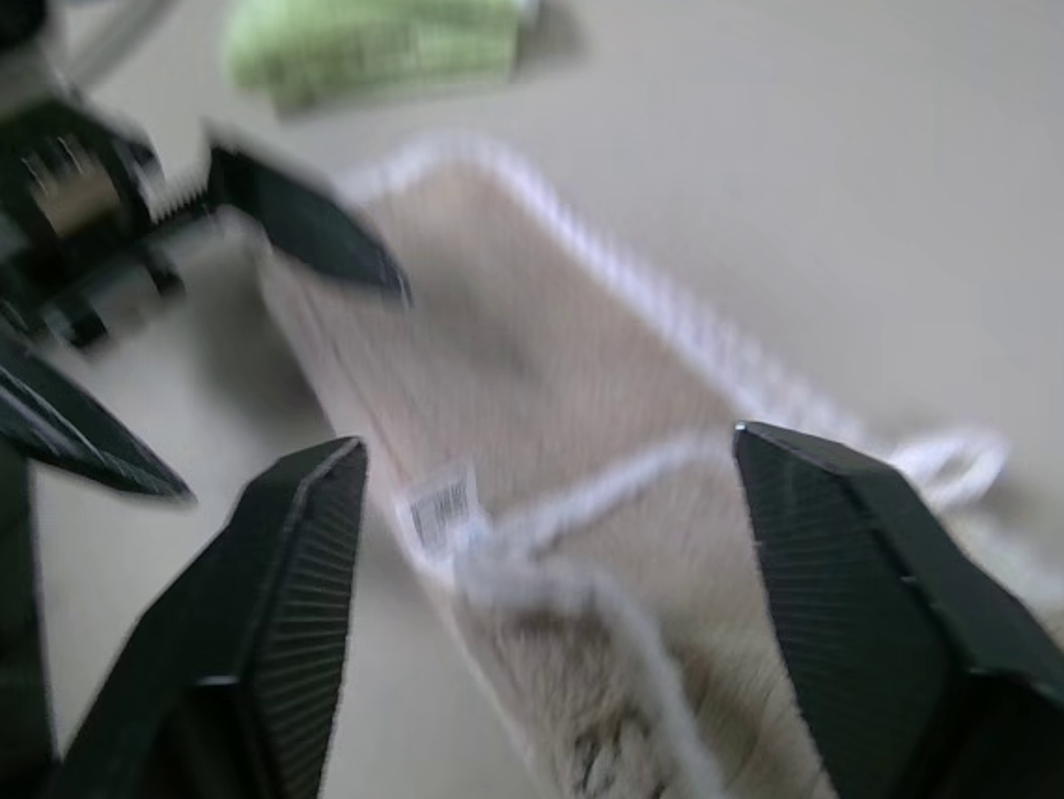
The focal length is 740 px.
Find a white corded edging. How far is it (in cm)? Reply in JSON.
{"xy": [751, 370], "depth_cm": 21.3}
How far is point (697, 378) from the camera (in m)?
0.211
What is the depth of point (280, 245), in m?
0.203
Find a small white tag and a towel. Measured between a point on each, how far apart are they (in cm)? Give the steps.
Small white tag: at (441, 514), depth: about 19.7 cm
Towel: at (316, 30), depth: about 34.9 cm
Offset in the image plane: about 22.0 cm
Depth offset = 34.9 - 19.7 = 15.2 cm
Distance = sqrt(offset in the image plane^2 + depth offset^2) = sqrt(22.0^2 + 15.2^2) = 26.7 cm
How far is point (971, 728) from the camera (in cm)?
6.1
